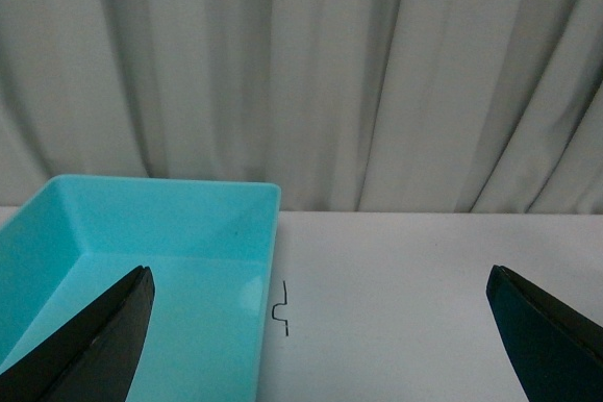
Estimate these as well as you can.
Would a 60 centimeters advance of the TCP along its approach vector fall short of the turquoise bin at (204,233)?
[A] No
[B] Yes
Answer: A
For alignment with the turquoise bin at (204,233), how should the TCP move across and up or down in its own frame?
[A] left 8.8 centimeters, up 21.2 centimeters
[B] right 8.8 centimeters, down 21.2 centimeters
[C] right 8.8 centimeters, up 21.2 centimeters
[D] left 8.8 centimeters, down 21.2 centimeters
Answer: D
